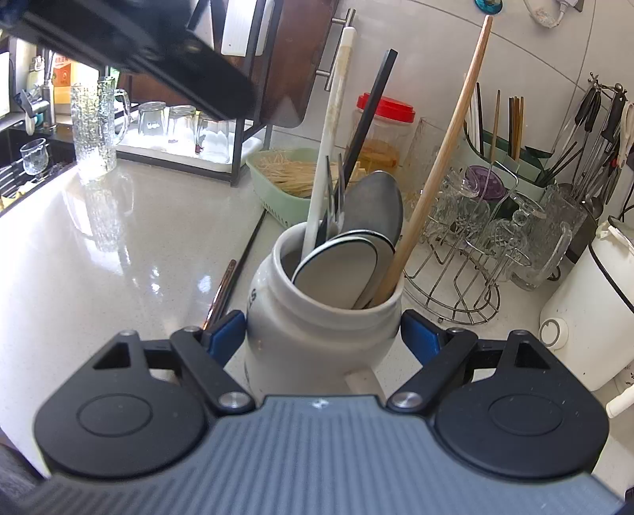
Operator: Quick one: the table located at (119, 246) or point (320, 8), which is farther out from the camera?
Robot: Point (320, 8).
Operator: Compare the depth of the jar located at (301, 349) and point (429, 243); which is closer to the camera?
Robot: The jar located at (301, 349).
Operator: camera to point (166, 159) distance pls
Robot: 41.6 centimeters.
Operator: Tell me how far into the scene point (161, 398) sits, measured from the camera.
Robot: 5.1 centimeters.
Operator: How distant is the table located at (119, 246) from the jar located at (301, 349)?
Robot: 28.1 centimeters.
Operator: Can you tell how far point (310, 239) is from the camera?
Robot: 12.1 centimeters.
